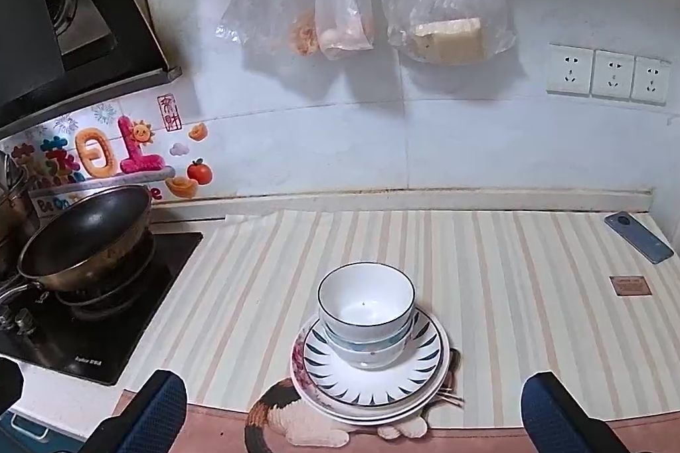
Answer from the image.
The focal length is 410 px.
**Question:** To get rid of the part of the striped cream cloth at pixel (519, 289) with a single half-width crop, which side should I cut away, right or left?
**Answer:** right

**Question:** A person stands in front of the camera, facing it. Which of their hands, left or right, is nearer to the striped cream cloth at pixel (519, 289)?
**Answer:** left

